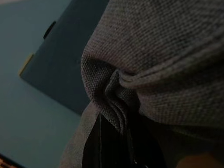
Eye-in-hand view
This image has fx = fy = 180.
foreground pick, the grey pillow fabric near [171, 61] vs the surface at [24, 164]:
the grey pillow fabric near [171, 61]
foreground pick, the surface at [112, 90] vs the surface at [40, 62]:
the surface at [112, 90]
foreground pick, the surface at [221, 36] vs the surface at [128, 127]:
the surface at [221, 36]
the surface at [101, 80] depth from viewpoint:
0.07 meters
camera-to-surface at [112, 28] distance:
0.06 meters
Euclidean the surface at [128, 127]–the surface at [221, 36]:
0.05 meters
